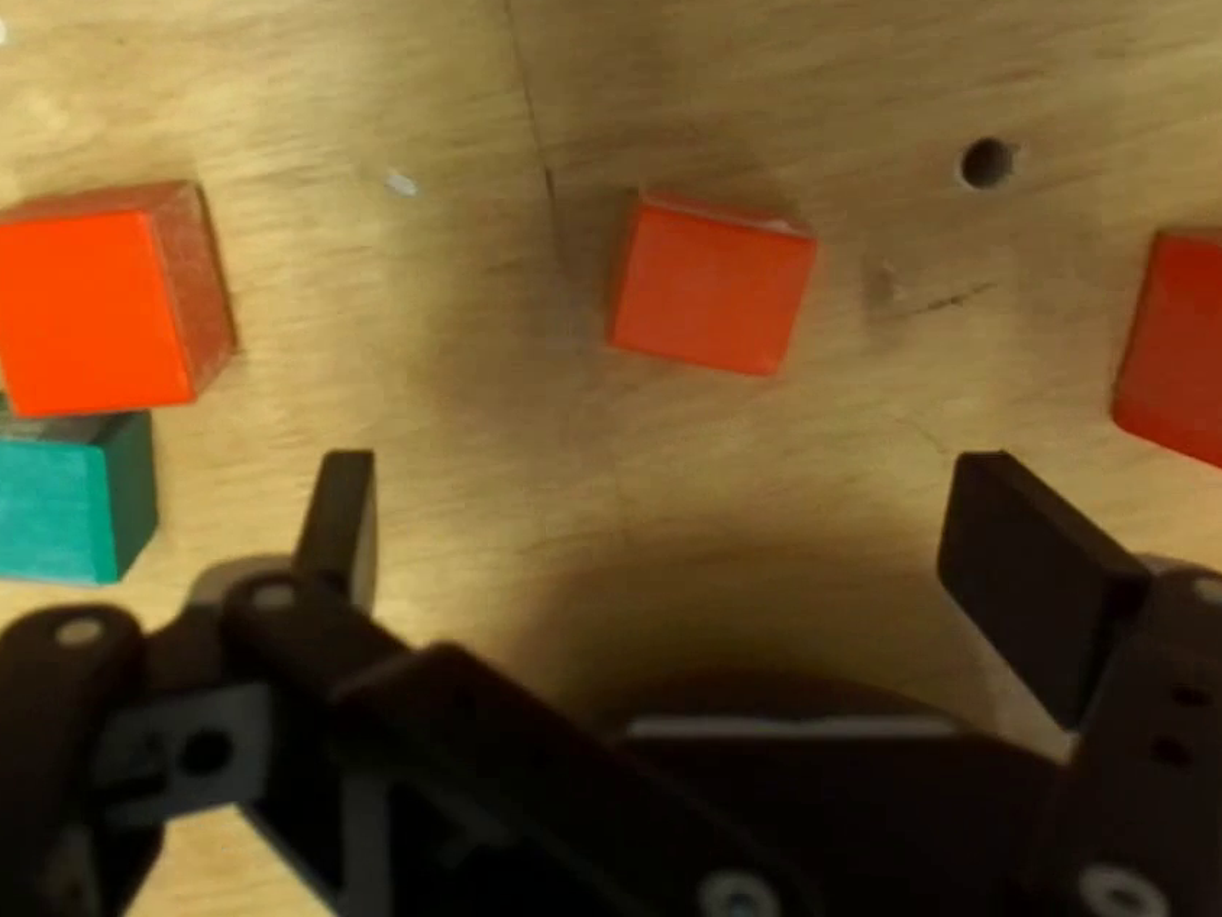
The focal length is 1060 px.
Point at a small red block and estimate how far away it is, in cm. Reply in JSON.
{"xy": [713, 284], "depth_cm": 19.2}
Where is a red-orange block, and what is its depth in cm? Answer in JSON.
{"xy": [86, 315], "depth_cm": 19.4}
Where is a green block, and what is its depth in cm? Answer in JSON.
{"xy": [42, 499], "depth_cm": 21.3}
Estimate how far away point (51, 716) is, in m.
0.093
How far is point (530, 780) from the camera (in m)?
0.081
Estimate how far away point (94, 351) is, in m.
0.196
